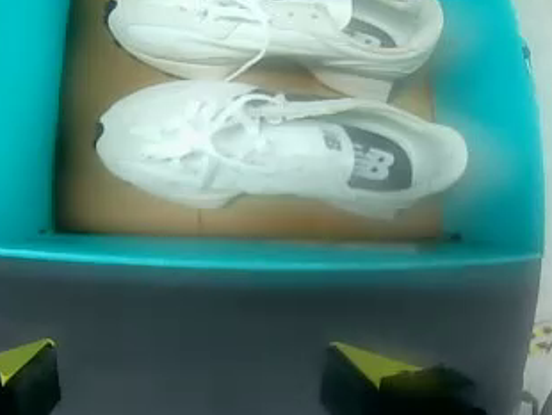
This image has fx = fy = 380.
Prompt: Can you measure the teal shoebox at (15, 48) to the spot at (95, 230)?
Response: 17.5 centimetres.

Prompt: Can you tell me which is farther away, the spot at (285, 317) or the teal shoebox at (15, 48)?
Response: The spot at (285, 317).

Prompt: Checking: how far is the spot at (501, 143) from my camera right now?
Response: 28.8 centimetres.

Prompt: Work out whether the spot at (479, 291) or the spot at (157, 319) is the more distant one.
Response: The spot at (479, 291).

